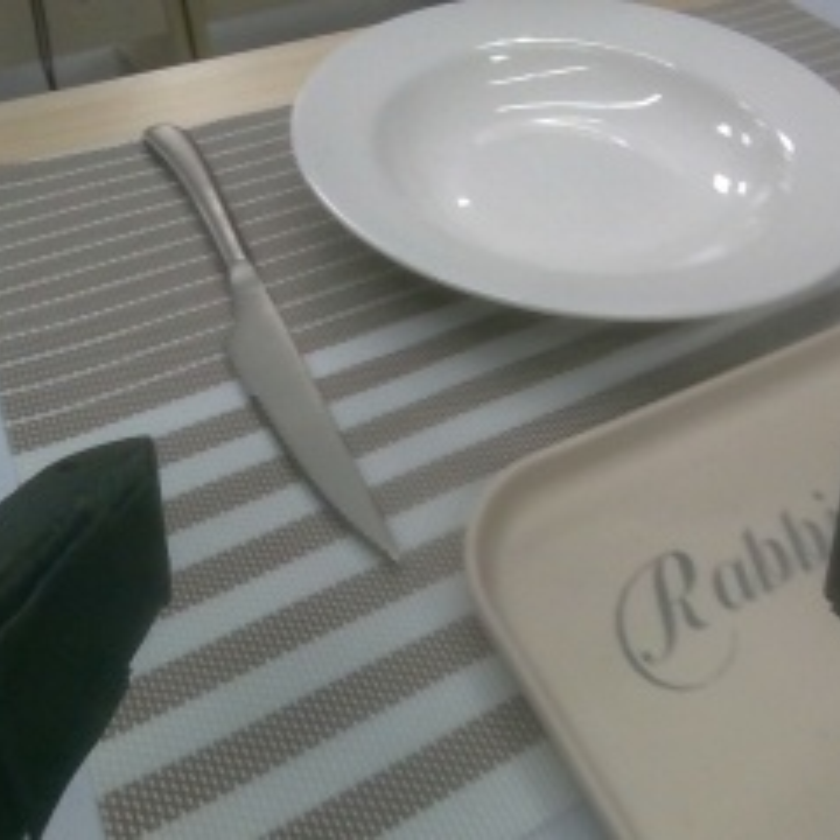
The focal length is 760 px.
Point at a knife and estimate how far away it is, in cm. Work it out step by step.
Pixel: (278, 376)
Edges: (233, 362), (289, 334)
Size in the image = √((289 − 233)² + (362 − 334)²) = 63 px
Physical size ≈ 2.0 cm
Distance = focal length × physical size ÷ size in the image = 760 × 2.0 ÷ 63 = 24.1 cm
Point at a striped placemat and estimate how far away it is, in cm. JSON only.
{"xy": [208, 666], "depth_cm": 17.9}
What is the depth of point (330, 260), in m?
0.274
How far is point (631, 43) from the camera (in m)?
0.330
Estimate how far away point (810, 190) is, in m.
0.262
